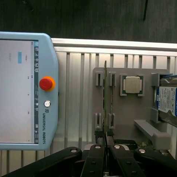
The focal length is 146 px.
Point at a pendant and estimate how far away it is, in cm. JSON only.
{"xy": [14, 92], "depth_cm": 36.3}
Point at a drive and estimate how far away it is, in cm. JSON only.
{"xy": [172, 101], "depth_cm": 30.4}
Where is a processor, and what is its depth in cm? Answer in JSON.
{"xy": [132, 84], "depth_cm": 38.2}
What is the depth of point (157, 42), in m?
1.263
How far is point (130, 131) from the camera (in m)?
0.400
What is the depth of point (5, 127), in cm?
36.8
